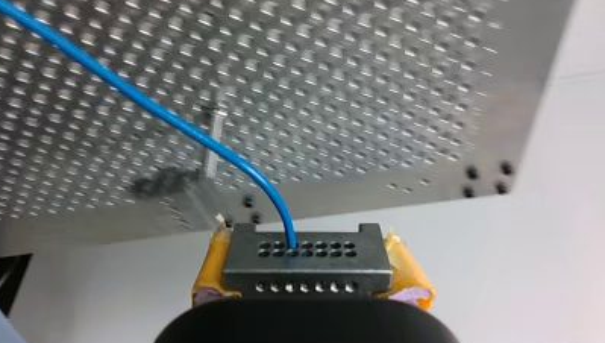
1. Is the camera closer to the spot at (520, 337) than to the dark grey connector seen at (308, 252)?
No.
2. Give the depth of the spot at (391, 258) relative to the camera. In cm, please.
12.3 centimeters.
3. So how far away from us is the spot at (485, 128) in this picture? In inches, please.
15.1 inches.
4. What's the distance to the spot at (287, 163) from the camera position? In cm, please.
40.6 centimeters.
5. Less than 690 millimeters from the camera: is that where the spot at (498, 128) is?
Yes.
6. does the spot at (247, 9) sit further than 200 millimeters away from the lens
Yes.
